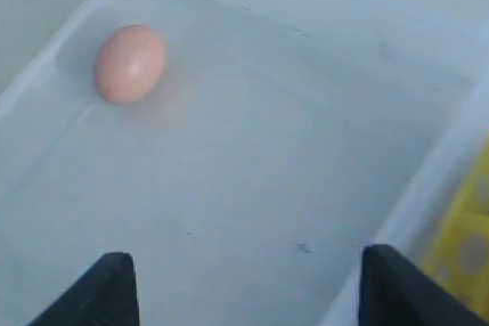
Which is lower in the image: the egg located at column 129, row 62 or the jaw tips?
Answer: the jaw tips
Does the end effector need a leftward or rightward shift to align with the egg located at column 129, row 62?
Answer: left
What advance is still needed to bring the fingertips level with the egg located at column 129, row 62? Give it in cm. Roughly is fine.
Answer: 24
